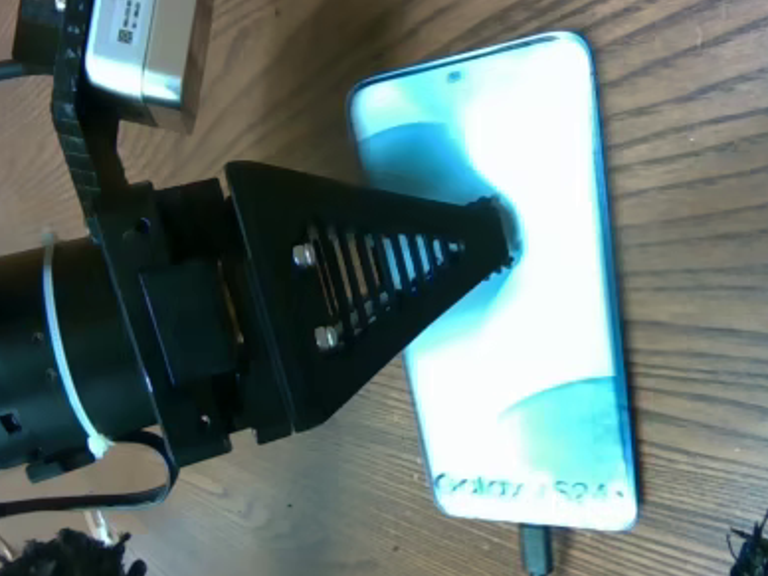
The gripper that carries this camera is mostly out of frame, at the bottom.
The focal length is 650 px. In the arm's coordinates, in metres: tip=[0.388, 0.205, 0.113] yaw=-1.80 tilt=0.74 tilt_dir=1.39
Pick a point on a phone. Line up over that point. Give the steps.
Phone: pixel (476, 125)
Spot straight below the gripper: (729, 315)
Offset right in the image ≈ -0.081 m
Offset up in the image ≈ 0.044 m
Image right, in the arm's axes = (cos(yaw), sin(yaw)) = (cos(-1.80), sin(-1.80)) = (-0.227, -0.974)
Image up, in the arm's axes = (-sin(yaw), cos(yaw)) = (0.974, -0.227)
Move = offset right × image right + offset up × image up = -0.081 × (-0.227, -0.974) + 0.044 × (0.974, -0.227) = (0.061, 0.069) m
Goal = tip + move = (0.388, 0.205) + (0.061, 0.069) = (0.449, 0.274) m
Distance to move = √(0.061² + 0.069²) = 0.092 m
Already lined up (within 0.02 m)? 0.092 ≥ 0.02, so no
